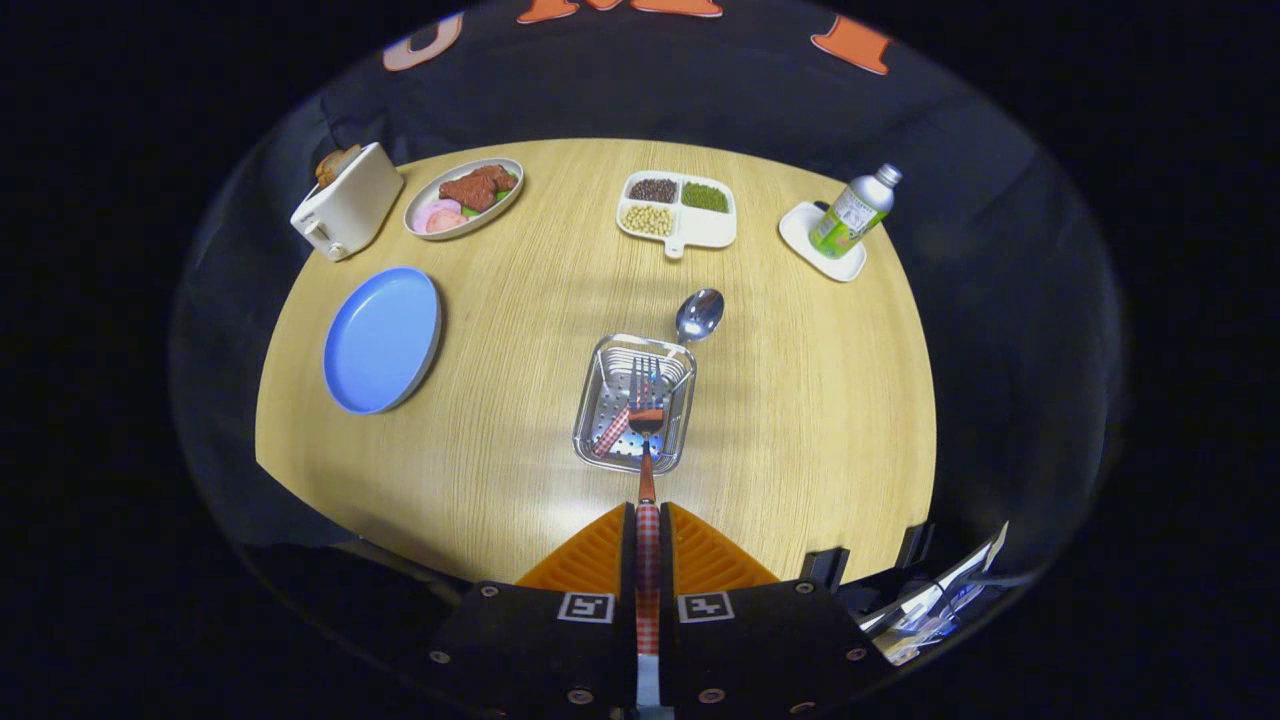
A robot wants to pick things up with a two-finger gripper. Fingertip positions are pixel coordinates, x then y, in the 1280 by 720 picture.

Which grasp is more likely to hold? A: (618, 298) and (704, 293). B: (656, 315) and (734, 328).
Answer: B

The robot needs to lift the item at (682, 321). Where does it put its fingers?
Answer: [[667, 310], [725, 333]]

